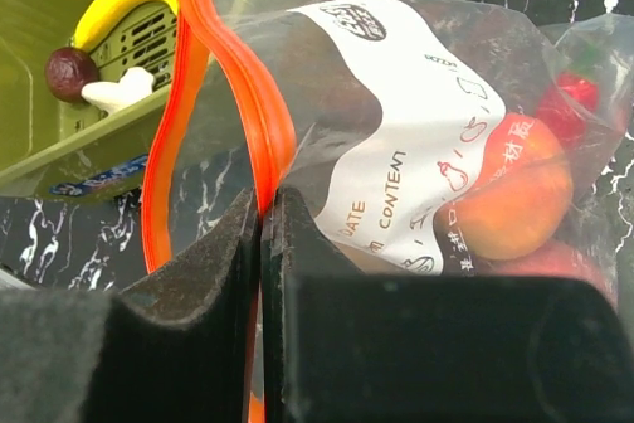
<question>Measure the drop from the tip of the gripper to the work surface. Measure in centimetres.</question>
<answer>29.2 cm</answer>
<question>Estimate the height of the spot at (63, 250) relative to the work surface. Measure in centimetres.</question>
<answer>0.0 cm</answer>
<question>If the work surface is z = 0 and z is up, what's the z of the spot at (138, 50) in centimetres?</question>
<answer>2.2 cm</answer>
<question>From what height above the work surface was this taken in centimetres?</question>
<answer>41.5 cm</answer>
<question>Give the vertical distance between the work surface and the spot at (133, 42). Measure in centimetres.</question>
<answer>2.3 cm</answer>
